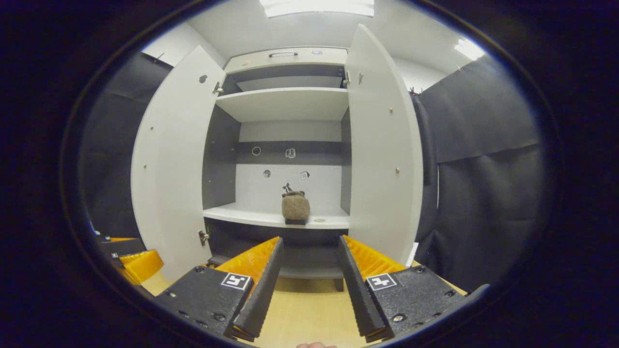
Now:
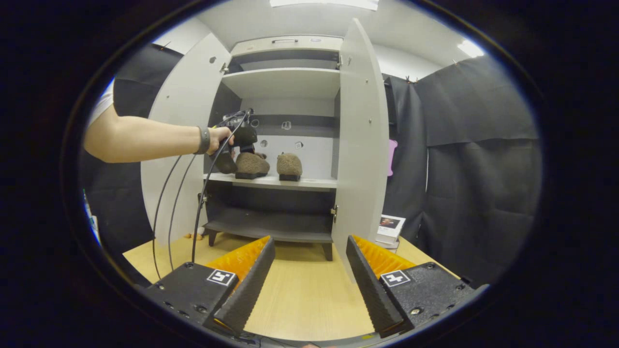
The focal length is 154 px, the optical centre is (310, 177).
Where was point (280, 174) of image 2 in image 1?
[286, 218]
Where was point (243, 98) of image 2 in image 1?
[242, 122]
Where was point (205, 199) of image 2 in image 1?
[207, 236]
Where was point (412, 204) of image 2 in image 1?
[424, 224]
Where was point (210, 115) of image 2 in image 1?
[206, 142]
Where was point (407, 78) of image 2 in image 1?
[412, 90]
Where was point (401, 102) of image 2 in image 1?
hidden
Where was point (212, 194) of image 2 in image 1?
[213, 230]
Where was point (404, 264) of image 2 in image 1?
on the gripper
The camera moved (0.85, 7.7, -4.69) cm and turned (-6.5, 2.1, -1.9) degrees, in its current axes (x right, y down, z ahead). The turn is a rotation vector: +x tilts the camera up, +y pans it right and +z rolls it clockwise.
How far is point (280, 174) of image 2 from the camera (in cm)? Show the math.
Same point in image 1: (286, 218)
Lens distortion: too large to triangulate
Estimated depth: about 42.7 cm
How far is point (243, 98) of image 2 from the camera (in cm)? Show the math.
Same point in image 1: (242, 122)
Lens distortion: too large to triangulate
Estimated depth: about 65.1 cm
